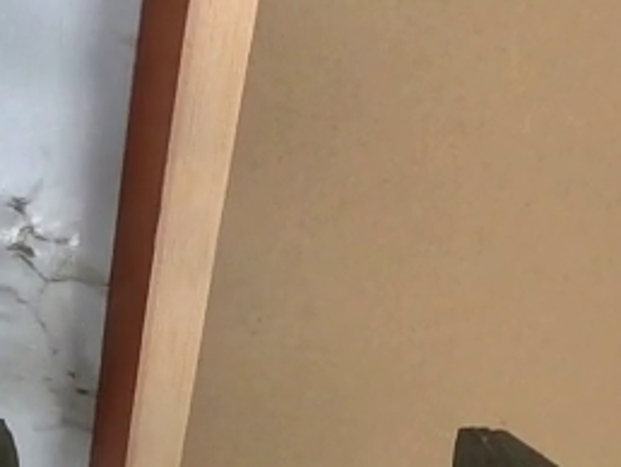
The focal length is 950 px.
Depth comparison of point (1, 138) and point (554, 119): the farther is point (554, 119).
The distance from the camera to point (99, 63) is 0.18 meters.
Of point (249, 99) and point (369, 386), nearest the camera position is point (249, 99).
The estimated distance from point (446, 335) to point (99, 63) is 0.13 meters.
The straight-line distance between point (1, 138) and point (369, 386) is 0.12 meters.
Point (427, 155) sits 0.23 meters from the camera.
